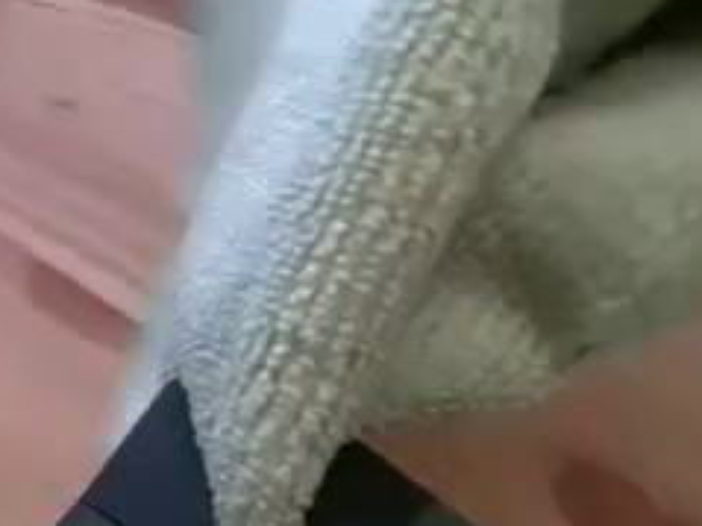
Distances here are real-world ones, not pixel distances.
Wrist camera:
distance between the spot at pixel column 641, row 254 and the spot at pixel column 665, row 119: 1.5 centimetres
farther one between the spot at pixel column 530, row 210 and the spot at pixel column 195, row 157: the spot at pixel column 195, row 157
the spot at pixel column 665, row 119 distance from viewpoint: 10.9 centimetres
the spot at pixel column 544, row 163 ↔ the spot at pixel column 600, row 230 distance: 0.9 centimetres
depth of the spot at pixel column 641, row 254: 10.6 centimetres
